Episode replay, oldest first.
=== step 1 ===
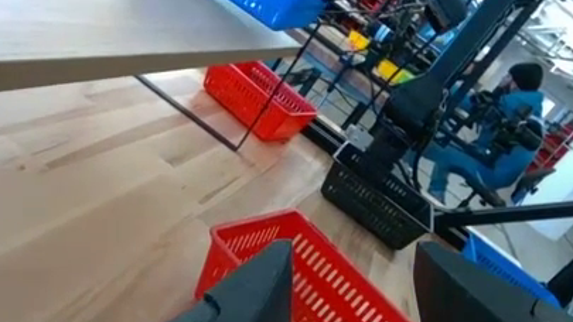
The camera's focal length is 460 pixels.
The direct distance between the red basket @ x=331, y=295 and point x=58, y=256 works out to 20 centimeters.
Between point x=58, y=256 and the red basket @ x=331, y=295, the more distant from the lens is the red basket @ x=331, y=295.
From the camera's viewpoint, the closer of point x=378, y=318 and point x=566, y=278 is point x=378, y=318.
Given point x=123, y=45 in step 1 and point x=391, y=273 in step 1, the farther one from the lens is point x=391, y=273 in step 1.
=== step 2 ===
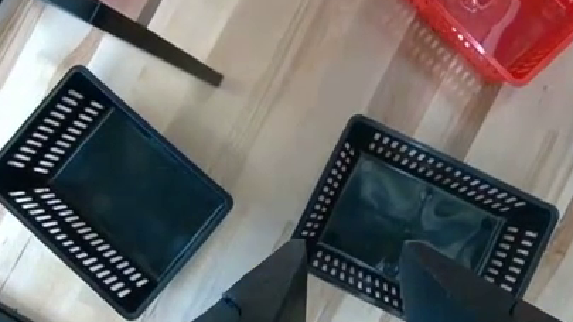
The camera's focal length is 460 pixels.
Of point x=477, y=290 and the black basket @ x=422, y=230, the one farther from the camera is the black basket @ x=422, y=230.
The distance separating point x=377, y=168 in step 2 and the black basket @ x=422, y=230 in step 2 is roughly 6 centimeters.
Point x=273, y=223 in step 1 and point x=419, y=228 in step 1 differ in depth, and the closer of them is point x=273, y=223 in step 1.
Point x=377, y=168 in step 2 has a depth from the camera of 36 centimeters.
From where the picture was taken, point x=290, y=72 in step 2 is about 38 centimeters away.
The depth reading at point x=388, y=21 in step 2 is 38 centimeters.
